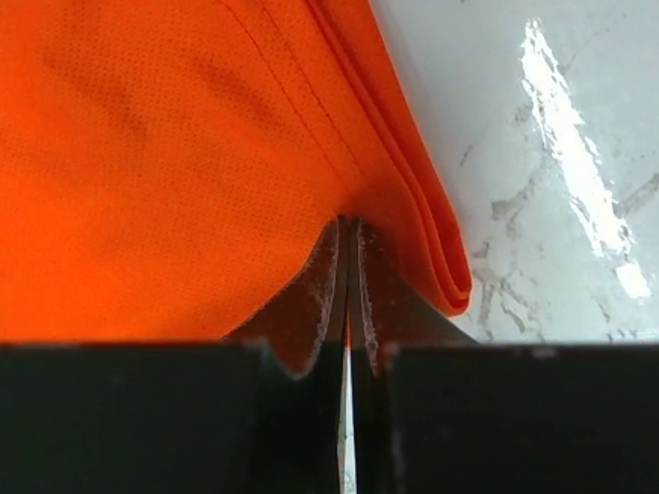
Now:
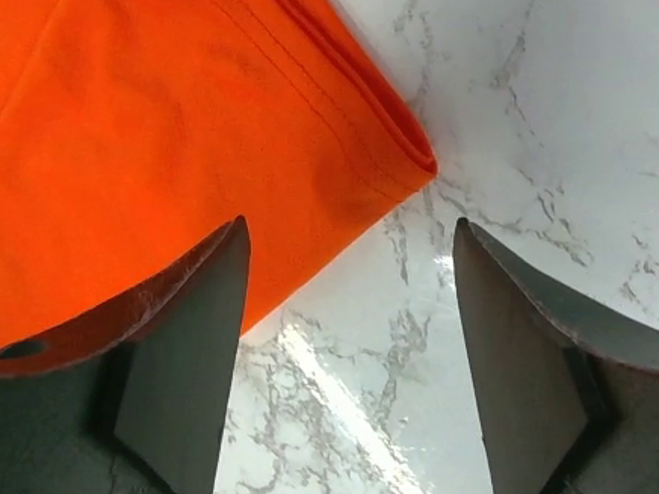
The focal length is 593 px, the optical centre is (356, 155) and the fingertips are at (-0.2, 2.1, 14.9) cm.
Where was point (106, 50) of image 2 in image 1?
[42, 23]
